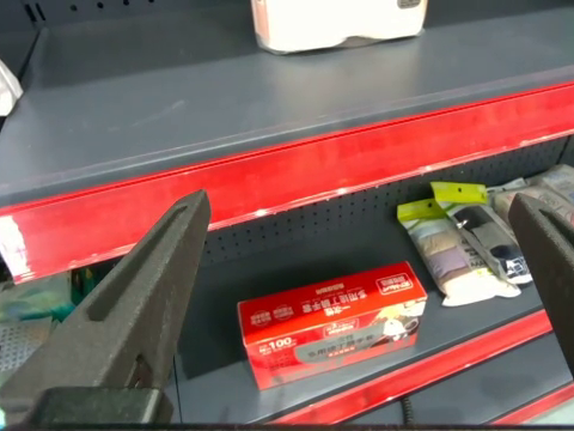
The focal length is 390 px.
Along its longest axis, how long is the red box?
9.6 inches
